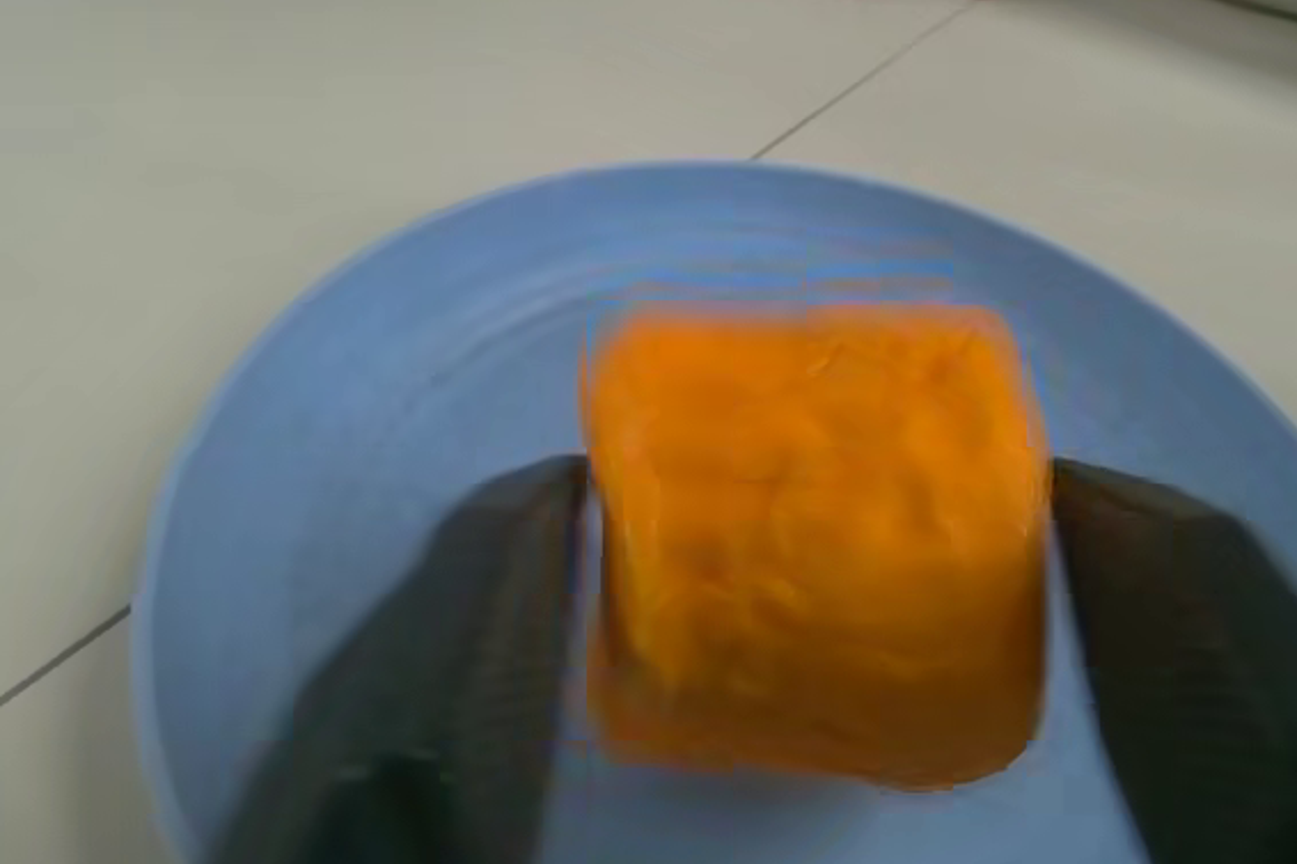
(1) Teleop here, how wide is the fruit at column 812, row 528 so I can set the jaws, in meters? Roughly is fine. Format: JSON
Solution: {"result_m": 0.04}
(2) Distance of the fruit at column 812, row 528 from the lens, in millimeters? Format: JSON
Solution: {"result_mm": 89}
